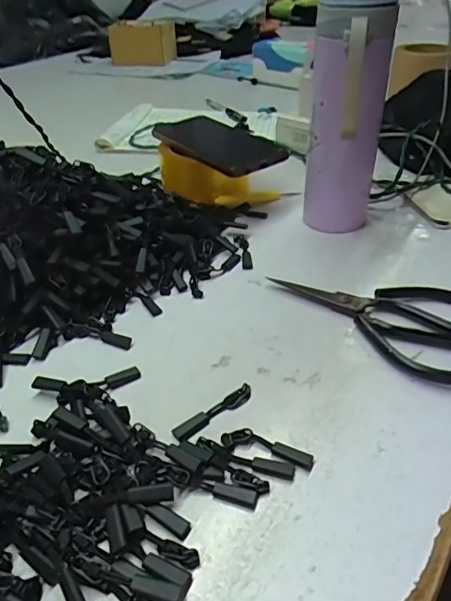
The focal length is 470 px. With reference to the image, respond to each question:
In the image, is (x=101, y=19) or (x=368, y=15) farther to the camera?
(x=101, y=19)

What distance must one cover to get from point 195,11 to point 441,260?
98.2cm

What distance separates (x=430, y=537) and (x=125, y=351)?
0.226 metres

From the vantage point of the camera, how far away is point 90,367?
0.345 m

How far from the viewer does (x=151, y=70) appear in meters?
1.068

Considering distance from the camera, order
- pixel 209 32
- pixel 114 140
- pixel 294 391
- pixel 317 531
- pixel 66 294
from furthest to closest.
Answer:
pixel 209 32
pixel 114 140
pixel 66 294
pixel 294 391
pixel 317 531

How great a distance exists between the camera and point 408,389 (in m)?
0.312

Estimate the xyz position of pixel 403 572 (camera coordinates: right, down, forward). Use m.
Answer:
(0.085, 0.130, 0.226)

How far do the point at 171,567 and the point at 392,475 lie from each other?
129 mm

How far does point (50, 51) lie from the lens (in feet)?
6.576

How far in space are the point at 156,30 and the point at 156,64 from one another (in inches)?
2.71

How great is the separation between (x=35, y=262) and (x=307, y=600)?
290 millimetres

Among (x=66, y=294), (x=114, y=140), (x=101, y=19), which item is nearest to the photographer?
(x=66, y=294)

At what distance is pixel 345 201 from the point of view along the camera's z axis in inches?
18.79

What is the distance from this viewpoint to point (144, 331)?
367 millimetres

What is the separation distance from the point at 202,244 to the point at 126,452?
22.2cm

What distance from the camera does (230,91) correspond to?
924 mm

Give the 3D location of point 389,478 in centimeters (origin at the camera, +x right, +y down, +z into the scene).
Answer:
(9.1, 9.9, 26.4)

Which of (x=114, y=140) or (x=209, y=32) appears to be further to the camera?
(x=209, y=32)

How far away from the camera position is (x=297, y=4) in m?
1.433

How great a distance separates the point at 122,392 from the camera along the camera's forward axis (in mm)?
317

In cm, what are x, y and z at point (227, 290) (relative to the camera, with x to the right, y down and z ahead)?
(0.2, -0.9, 41.2)
